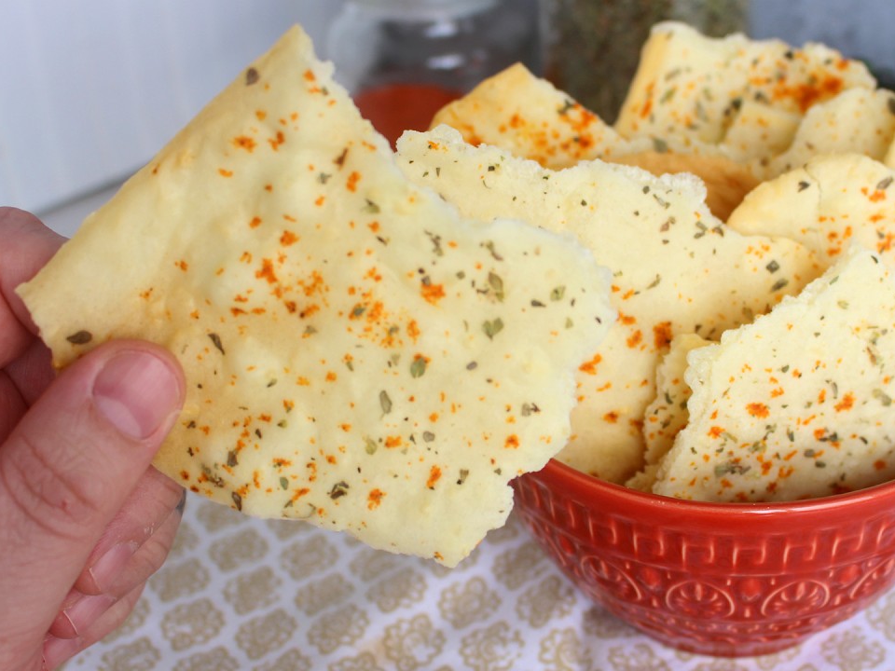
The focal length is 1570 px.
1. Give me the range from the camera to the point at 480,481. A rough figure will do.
37 centimetres
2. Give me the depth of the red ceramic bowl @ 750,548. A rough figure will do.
40 centimetres
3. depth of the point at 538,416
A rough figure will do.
36 centimetres
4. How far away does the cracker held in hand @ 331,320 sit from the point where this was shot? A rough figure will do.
36 centimetres
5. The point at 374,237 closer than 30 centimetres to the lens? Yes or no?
No
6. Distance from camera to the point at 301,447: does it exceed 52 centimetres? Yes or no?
No
